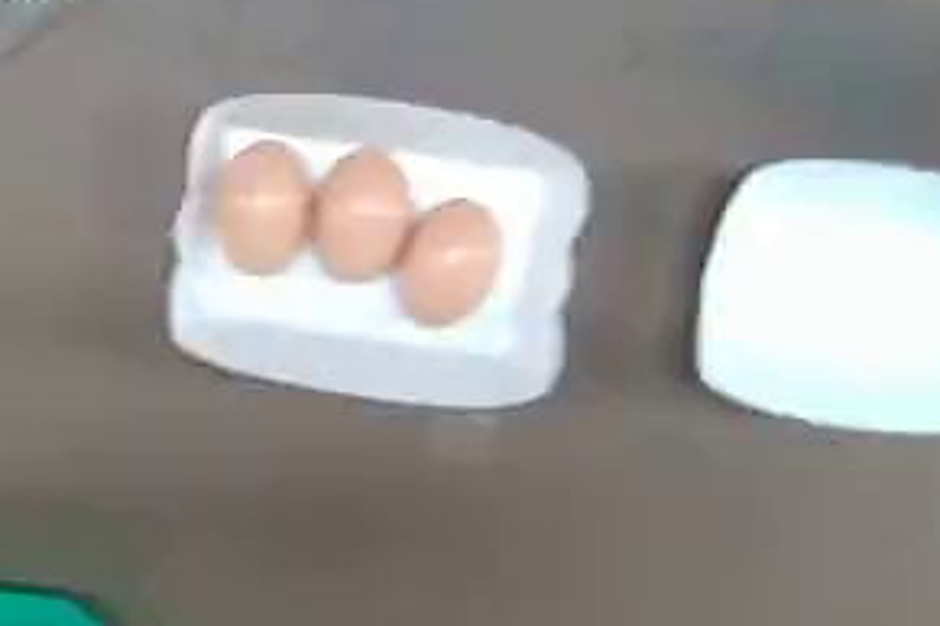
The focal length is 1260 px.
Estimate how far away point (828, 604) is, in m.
0.61
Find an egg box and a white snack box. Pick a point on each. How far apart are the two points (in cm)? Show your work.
Egg box: pixel (380, 251), depth ≈ 54.3 cm
White snack box: pixel (873, 300), depth ≈ 55.9 cm
Offset in the image plane ≈ 22.2 cm
Depth offset = 55.9 - 54.3 = 1.6 cm
Straight-line distance = √(offset in the image plane² + depth offset²) = √(22.2² + 1.6²) = 22.3 cm
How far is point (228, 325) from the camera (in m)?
0.56
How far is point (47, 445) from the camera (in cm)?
58.5
